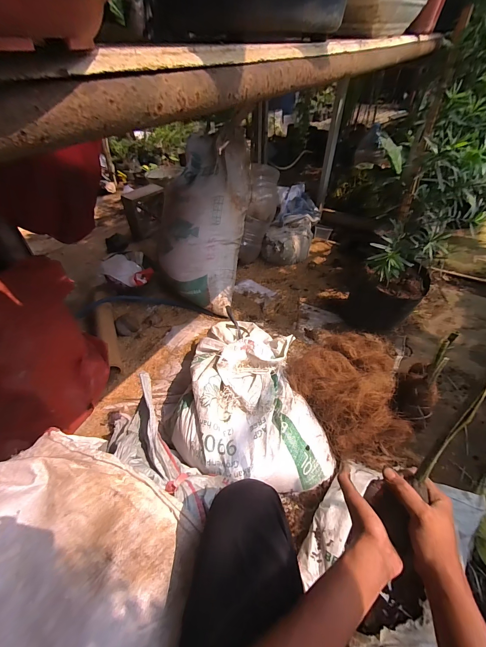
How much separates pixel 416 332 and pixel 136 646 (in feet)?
4.027

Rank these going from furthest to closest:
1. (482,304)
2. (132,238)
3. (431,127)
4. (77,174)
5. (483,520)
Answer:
(132,238) > (482,304) > (77,174) > (431,127) > (483,520)

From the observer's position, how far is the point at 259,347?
85.0 cm

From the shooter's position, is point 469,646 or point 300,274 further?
point 300,274

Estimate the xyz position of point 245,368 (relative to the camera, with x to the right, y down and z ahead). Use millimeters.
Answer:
(10, 140, 864)

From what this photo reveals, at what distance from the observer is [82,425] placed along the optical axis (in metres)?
0.869

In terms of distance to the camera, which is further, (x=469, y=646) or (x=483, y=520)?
(x=483, y=520)

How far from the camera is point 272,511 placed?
39.1 centimetres

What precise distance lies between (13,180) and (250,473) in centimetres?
107.7

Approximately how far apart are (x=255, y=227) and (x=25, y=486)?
1.367 m

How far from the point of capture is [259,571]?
13.54 inches

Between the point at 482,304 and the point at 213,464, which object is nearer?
the point at 213,464

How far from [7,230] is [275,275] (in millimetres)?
1097

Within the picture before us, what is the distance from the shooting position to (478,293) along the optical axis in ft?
4.510

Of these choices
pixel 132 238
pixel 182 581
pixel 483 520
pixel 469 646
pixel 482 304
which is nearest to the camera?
pixel 469 646

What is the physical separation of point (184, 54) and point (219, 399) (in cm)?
70.7

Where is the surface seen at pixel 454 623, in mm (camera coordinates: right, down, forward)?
(228, 324, 283)

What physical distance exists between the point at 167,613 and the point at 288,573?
0.663 feet

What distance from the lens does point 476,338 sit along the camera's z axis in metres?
1.051

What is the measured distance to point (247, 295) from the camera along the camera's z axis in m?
1.372

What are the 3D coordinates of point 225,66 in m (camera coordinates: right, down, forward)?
(-0.012, -0.179, 0.211)

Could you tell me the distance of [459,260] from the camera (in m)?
1.469

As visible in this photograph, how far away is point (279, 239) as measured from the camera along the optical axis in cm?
153.9
